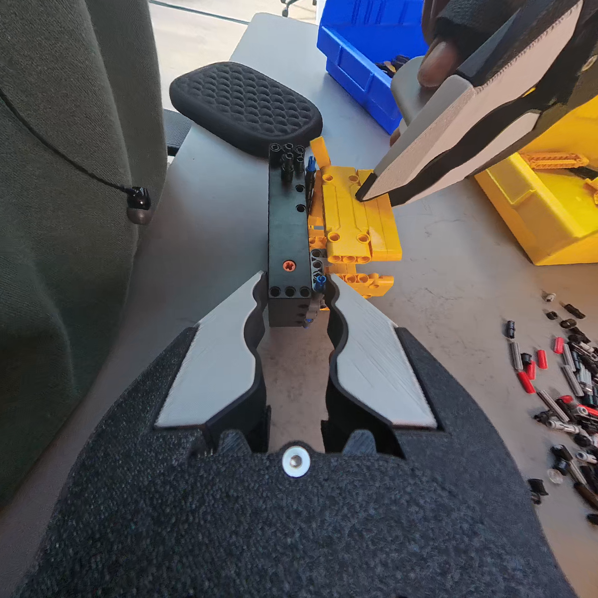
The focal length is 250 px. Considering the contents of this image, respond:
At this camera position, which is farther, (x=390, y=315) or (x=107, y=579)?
(x=390, y=315)

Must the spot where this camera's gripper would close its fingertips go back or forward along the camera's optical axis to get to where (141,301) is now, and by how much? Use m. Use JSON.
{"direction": "forward", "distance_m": 0.033}

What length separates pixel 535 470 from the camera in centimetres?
16.9

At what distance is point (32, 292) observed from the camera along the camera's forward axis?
0.111 m

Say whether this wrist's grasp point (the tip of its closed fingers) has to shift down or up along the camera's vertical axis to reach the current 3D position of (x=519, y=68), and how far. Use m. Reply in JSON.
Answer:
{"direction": "up", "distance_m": 0.083}

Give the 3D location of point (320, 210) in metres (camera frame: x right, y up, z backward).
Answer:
(0.014, 0.058, -0.164)

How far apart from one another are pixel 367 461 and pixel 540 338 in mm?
259

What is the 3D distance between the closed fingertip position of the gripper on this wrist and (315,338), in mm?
60

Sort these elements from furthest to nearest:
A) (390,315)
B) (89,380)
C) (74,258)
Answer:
(390,315) > (89,380) > (74,258)

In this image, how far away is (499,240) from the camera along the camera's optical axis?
273 mm

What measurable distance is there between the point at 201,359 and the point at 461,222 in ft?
1.012

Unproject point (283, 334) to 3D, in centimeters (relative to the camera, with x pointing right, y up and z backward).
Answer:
(-1.1, -2.7, -18.9)

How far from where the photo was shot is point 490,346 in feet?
0.686

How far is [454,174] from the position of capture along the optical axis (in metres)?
0.152

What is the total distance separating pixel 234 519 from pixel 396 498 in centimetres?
2.9

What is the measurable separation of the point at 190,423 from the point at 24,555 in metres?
0.149

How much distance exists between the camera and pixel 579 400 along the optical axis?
0.646ft

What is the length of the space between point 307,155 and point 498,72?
22.3 cm

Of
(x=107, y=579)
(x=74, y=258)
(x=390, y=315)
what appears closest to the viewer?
(x=107, y=579)

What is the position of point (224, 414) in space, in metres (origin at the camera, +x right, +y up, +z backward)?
(-0.019, -0.030, -0.064)

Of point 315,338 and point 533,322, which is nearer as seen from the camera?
point 315,338

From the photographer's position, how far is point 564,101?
135 mm

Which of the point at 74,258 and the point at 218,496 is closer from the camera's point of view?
the point at 218,496

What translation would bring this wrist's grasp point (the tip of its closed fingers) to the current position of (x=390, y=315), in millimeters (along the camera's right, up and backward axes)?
(76, -28, -57)

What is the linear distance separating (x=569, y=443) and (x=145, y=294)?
1.075ft

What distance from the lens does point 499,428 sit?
0.179 m

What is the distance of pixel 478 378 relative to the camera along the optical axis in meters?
0.194
